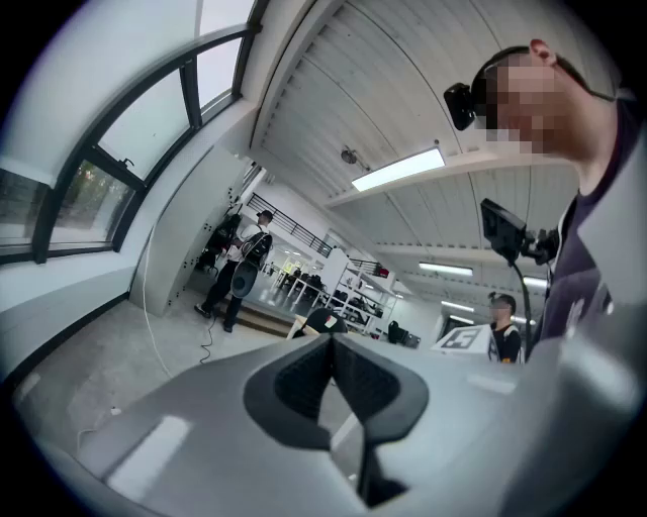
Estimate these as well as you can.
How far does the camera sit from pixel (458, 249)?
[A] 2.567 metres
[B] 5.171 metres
A

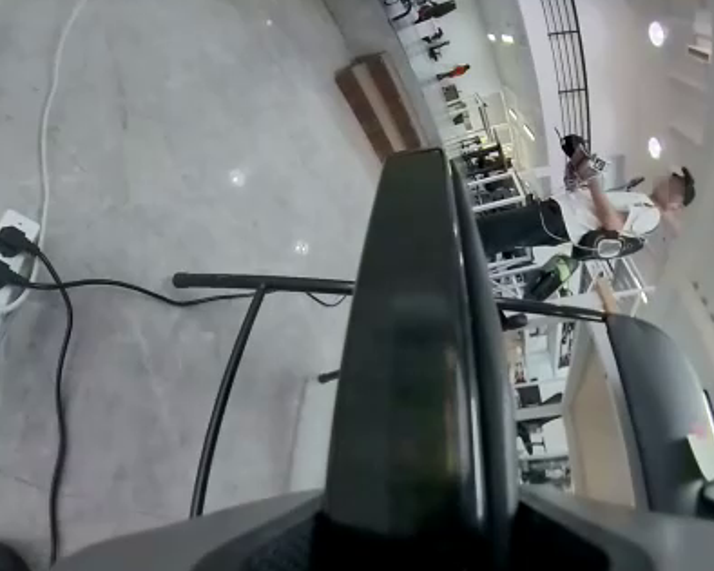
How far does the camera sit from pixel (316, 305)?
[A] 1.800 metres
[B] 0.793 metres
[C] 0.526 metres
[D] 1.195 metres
B

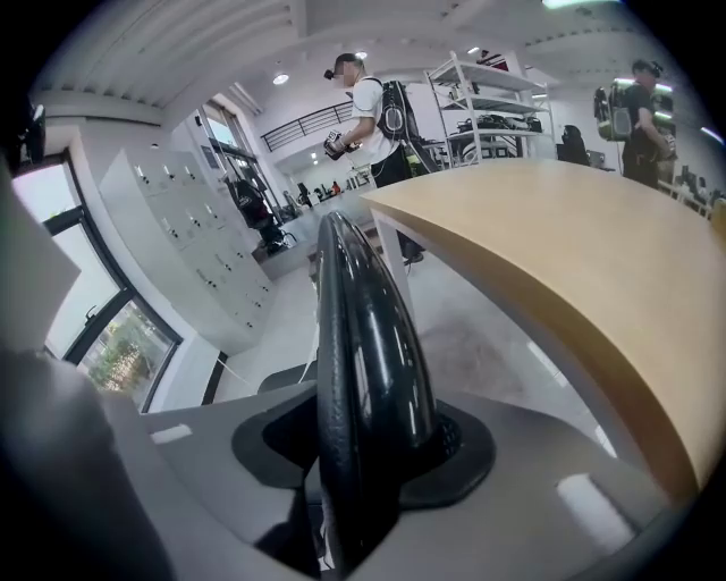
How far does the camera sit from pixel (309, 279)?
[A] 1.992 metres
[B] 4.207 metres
A

